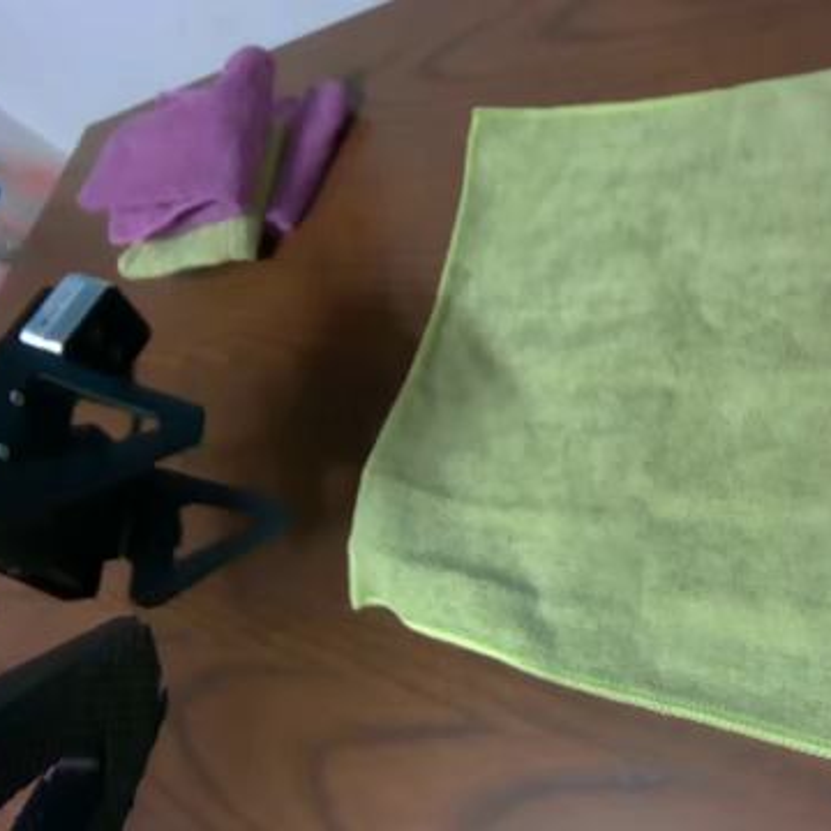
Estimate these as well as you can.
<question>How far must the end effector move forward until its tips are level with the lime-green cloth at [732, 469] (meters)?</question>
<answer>0.191</answer>
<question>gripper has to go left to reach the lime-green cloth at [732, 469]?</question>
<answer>No</answer>
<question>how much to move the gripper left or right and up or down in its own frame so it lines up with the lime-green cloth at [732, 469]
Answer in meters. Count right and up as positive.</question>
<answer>0.085, -0.074</answer>
